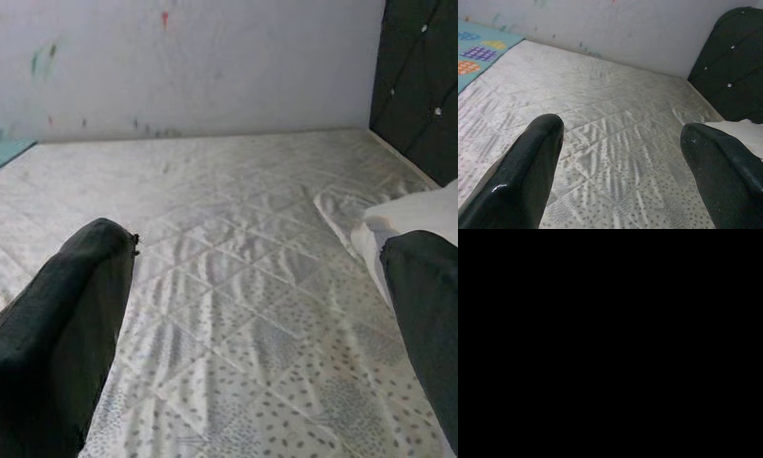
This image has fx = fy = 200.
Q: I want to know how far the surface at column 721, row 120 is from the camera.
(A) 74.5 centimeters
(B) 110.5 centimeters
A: B
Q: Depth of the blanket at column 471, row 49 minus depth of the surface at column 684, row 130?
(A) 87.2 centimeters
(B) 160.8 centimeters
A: A
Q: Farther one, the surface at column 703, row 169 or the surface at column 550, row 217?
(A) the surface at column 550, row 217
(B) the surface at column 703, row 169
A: A
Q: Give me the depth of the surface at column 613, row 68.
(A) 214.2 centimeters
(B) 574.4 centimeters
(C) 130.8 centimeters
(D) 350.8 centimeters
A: C
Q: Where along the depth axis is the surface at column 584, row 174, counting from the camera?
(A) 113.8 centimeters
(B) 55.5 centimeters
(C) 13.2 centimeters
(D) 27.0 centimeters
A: B
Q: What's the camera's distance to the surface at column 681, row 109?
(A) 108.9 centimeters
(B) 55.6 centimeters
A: A
